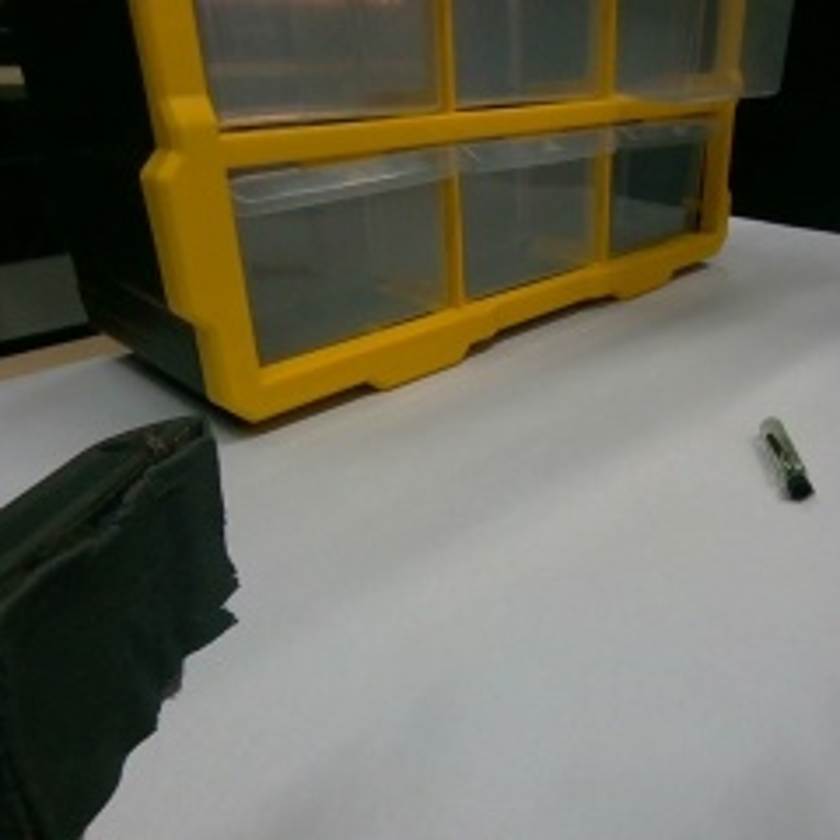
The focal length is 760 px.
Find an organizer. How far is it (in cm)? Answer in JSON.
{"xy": [379, 176], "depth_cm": 32.8}
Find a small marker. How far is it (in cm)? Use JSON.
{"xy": [775, 435], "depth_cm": 30.6}
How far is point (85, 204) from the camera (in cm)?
34.4
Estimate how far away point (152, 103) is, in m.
0.262
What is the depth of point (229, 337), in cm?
29.8
